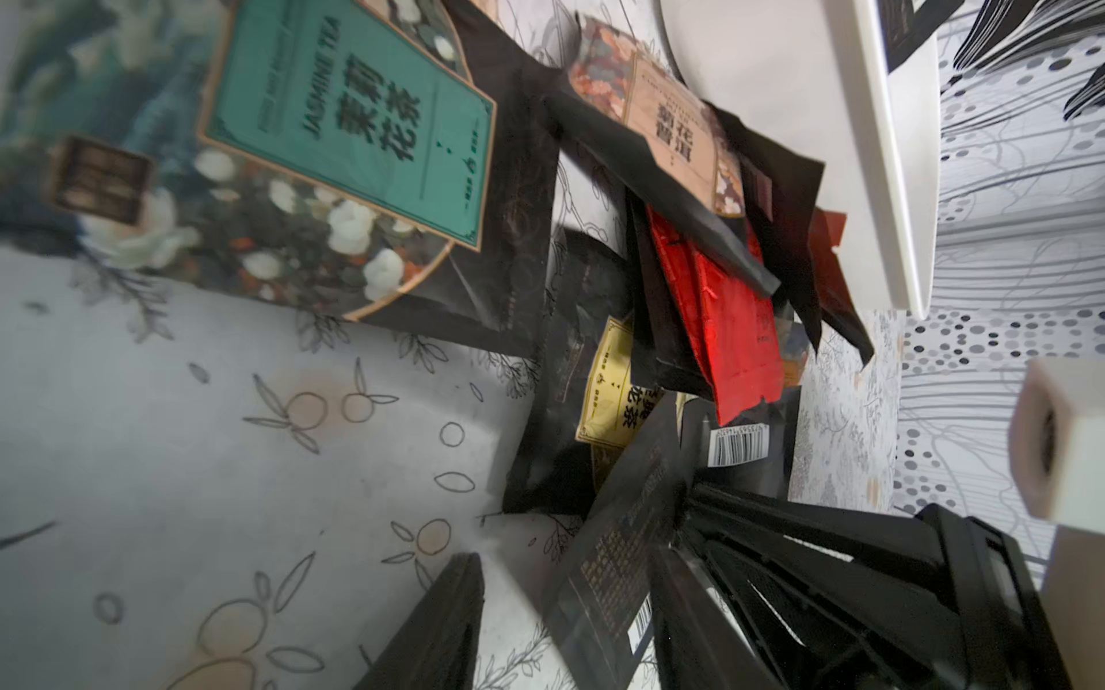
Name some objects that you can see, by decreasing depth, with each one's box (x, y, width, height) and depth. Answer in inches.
red foil packet: [649, 208, 134, 217]; 4.7 in
black tea packet: [502, 230, 157, 287]; 4.5 in
black tea packet: [542, 395, 151, 295]; 4.4 in
black tea packet: [546, 17, 233, 279]; 4.4 in

